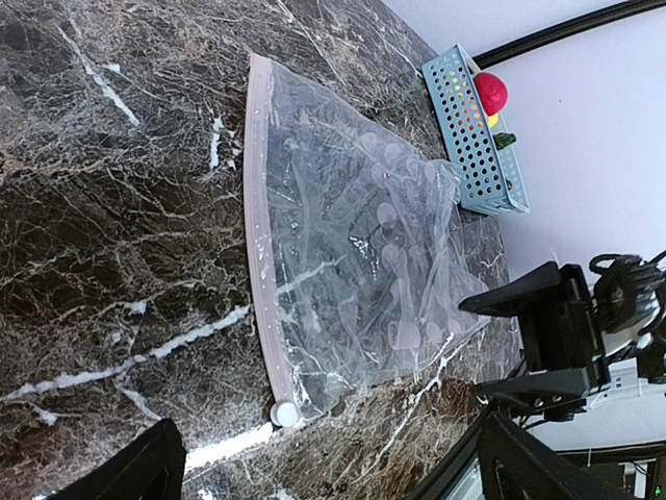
Tell me which of the light-blue basket at pixel (470, 141) and the zip-top bag at pixel (365, 240) sits nearer to the lens. the zip-top bag
How far away does pixel (318, 455) sit from the point where this was shot? In centimeters, please. 22.2 centimeters
For this image, determine the depth of the small white slider at pixel (282, 414). In centimeters, please. 19.8 centimeters
Which is farther out, pixel (496, 170) or pixel (571, 209)? pixel (571, 209)
How far is pixel (467, 82) from me, looking through this camera? In centimeters, please. 50.0 centimeters
Depth to pixel (175, 108), please. In centimeters, please. 19.5 centimeters
Estimate depth: pixel (364, 367). In centimeters, please. 27.6 centimeters
Distance from camera to pixel (387, 320): does it exceed 20 centimeters? (Y/N) Y
